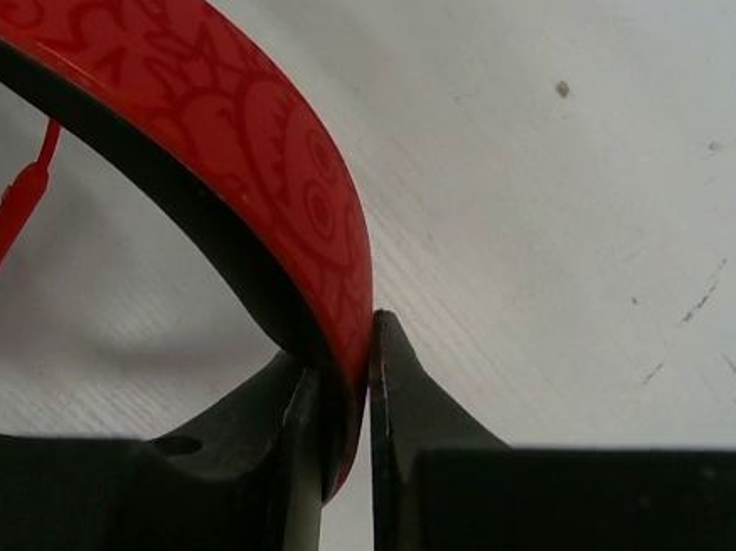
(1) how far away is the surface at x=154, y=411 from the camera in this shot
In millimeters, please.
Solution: 251
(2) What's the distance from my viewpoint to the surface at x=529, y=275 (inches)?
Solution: 10.6
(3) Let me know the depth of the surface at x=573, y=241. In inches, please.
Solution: 10.7
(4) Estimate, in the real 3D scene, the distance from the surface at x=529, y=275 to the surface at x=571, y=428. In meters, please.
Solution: 0.069
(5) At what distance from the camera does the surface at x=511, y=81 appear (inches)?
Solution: 10.2
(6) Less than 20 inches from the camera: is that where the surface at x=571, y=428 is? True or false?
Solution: true
